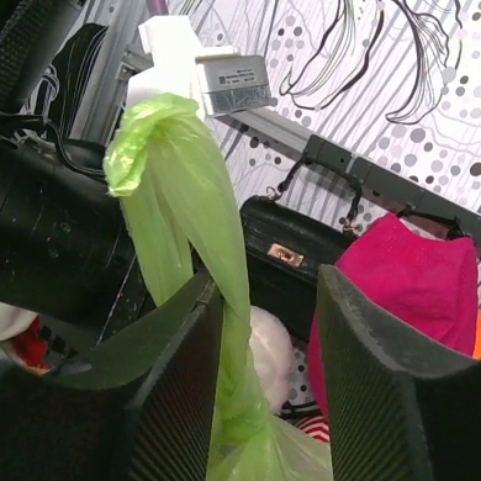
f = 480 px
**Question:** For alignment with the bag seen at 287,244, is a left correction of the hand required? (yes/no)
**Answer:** no

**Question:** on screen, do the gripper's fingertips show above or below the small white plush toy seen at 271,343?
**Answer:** In the 2D image, the gripper's fingertips are above the small white plush toy seen at 271,343.

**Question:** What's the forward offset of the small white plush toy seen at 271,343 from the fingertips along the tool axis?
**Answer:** 6.3 inches in the pointing direction.

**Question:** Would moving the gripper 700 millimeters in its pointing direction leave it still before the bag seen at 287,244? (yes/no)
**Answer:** no

